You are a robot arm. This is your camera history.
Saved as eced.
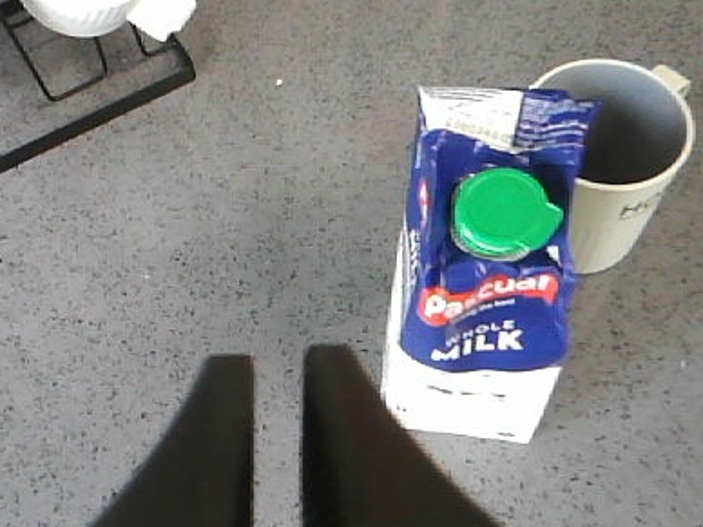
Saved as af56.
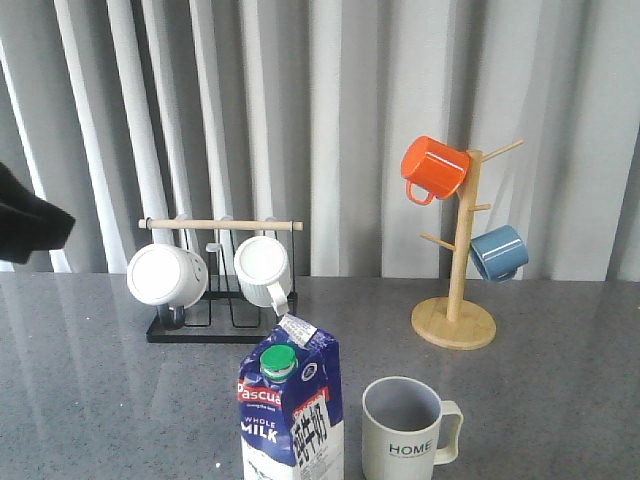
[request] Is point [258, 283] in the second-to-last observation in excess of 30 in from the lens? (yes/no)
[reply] no
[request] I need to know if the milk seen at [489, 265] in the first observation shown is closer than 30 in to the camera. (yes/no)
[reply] yes
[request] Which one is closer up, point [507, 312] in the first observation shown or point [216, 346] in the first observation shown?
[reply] point [507, 312] in the first observation shown
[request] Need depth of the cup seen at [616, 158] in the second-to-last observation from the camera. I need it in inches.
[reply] 20.2 in
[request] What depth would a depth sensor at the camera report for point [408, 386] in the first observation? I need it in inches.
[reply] 16.8 in
